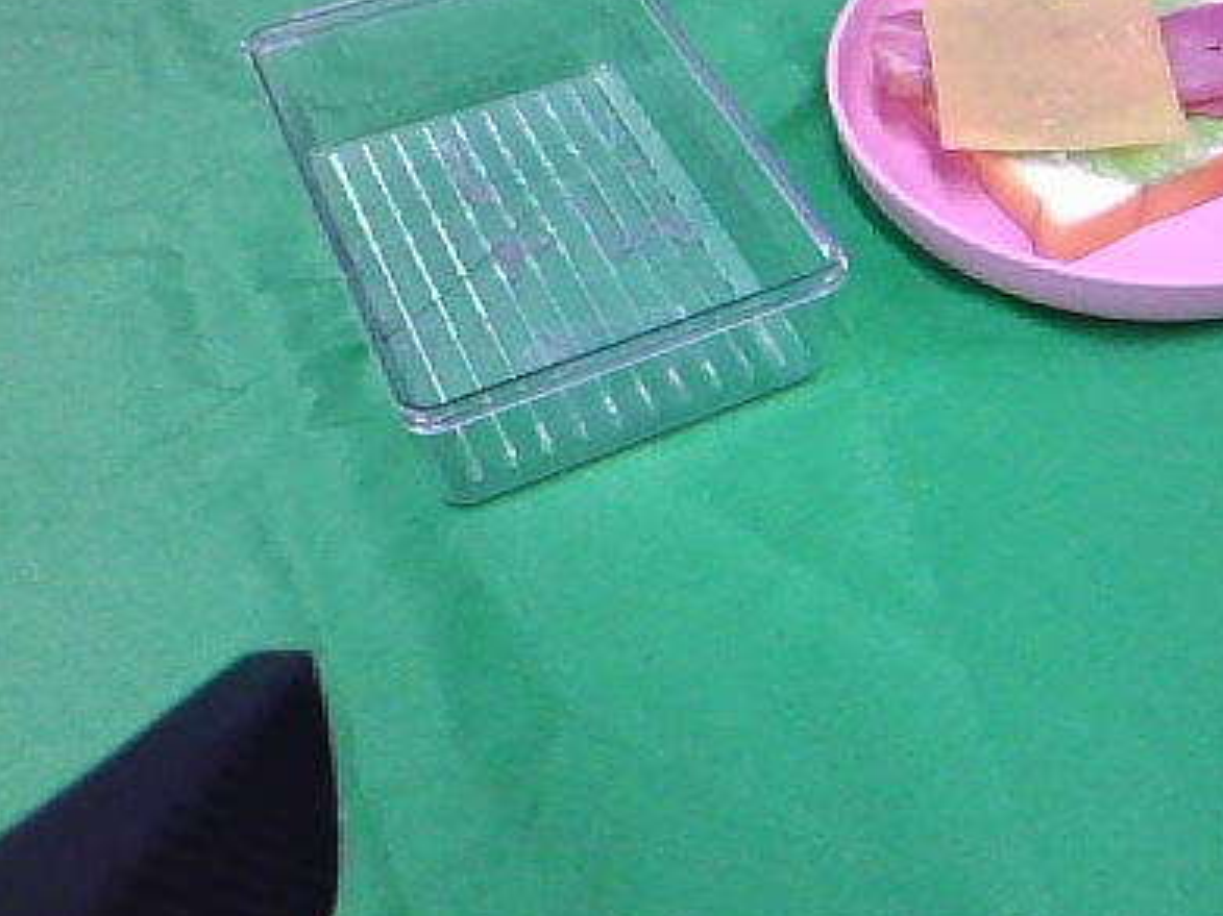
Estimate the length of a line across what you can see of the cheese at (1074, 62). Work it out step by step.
True size: about 8.0 cm
Endpoints: (933, 62), (1168, 62)
Apparent size = 1168 - 933 = 235 px
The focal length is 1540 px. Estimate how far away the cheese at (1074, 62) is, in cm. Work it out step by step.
Distance = focal length * true size / apparent size = 1540 * 8.0 / 235 = 52.4 cm
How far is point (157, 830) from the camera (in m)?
0.090
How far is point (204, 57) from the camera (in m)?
0.588
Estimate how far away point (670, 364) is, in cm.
44.4
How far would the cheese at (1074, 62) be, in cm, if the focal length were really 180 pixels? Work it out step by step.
Distance = focal length * true size / apparent size = 180 * 8.0 / 235 = 6.1 cm
